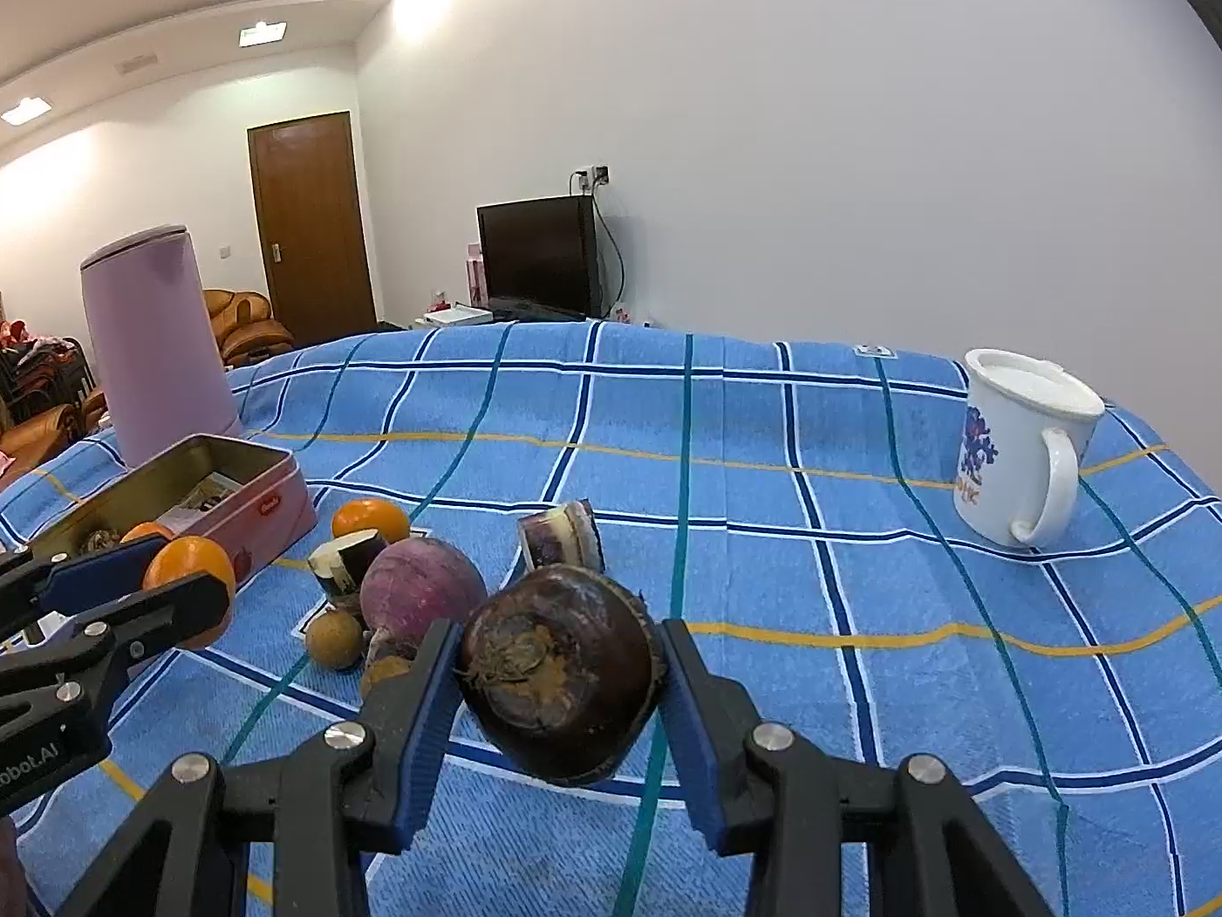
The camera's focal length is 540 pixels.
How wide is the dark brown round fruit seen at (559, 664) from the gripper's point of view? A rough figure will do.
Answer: 4 cm.
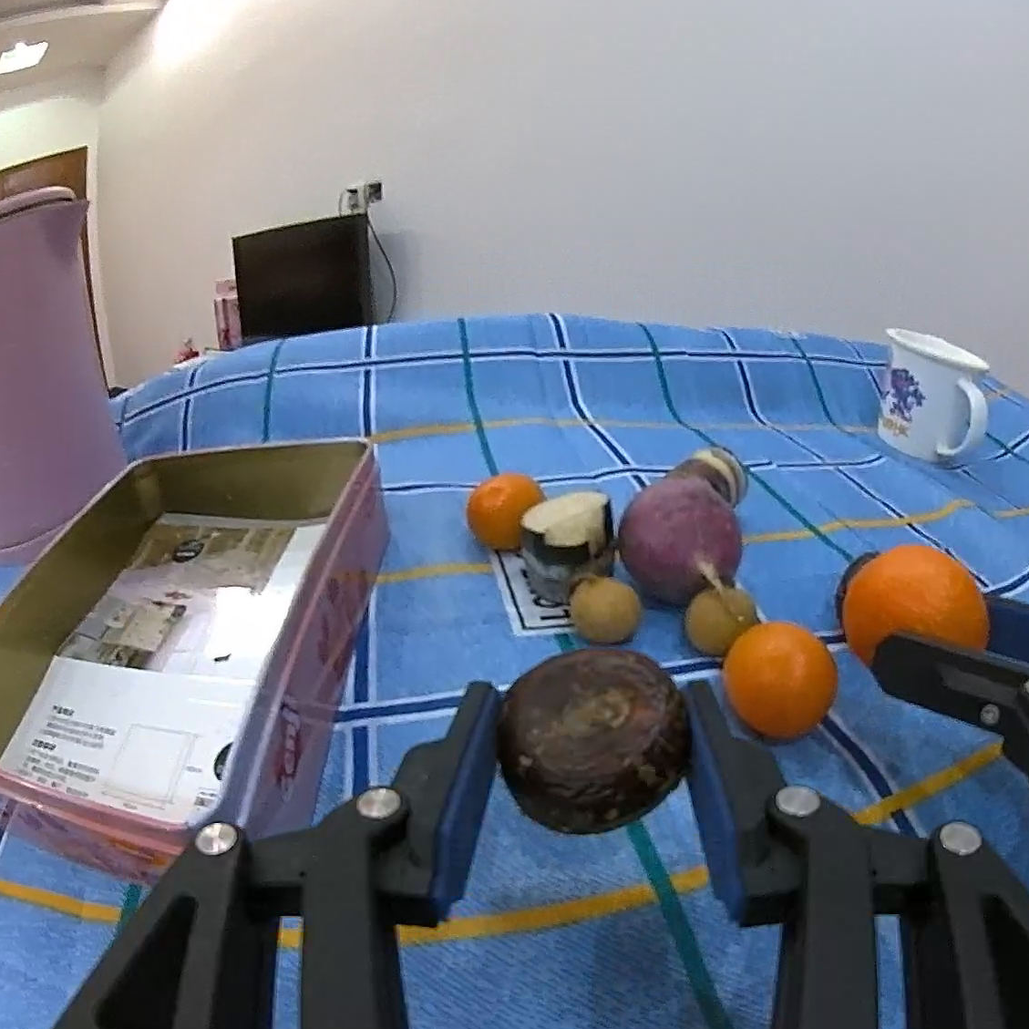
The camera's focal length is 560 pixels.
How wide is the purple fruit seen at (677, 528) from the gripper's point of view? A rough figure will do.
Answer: 5 cm.
